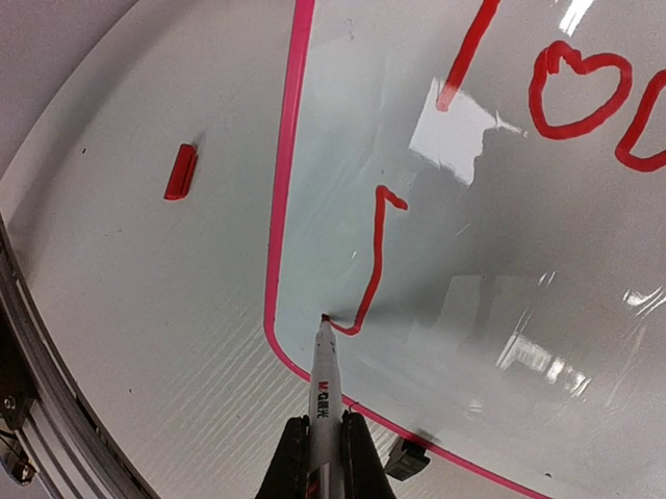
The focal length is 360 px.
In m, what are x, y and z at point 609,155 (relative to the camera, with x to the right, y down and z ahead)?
(0.070, -0.024, 0.068)

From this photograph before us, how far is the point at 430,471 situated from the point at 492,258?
14.7 centimetres

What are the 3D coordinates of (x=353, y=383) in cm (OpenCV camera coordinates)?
(1.3, 6.3, 16.2)

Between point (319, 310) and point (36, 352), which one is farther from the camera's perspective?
point (36, 352)

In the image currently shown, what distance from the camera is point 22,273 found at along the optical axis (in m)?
0.278

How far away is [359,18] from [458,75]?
1.25 inches

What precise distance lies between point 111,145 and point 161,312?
0.547ft

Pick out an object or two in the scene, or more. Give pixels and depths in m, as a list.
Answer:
- red stroke (374, 260): 0.123 m
- heart (578, 88): 0.065 m
- red cap (182, 171): 0.241 m
- marker (326, 379): 0.112 m

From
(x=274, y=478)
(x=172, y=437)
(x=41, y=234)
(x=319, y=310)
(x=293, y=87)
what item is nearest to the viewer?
(x=274, y=478)

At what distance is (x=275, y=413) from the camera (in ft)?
0.656

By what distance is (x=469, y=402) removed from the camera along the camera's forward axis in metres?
0.130

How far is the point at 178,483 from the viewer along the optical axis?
0.203 m

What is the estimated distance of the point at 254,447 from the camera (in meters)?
0.198

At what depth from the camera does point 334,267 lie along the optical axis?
13.4 cm

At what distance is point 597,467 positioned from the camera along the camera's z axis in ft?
0.356

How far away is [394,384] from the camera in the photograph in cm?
14.8

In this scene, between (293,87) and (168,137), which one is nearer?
(293,87)

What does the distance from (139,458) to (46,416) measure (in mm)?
113
